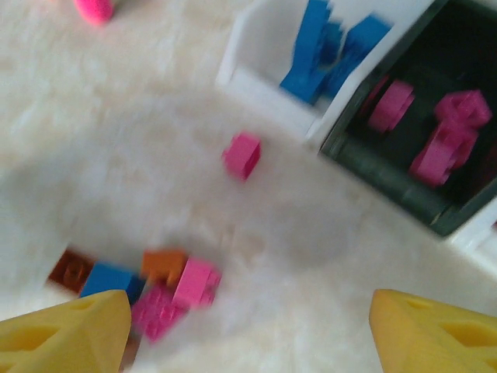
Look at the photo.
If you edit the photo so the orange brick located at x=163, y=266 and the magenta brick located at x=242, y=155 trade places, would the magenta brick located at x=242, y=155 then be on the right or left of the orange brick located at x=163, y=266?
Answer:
left
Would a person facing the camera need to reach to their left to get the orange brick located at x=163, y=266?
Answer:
no
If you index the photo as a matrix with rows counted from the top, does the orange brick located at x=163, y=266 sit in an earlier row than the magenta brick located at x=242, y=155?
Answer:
no
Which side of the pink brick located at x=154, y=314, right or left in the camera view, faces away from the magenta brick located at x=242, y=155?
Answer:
left
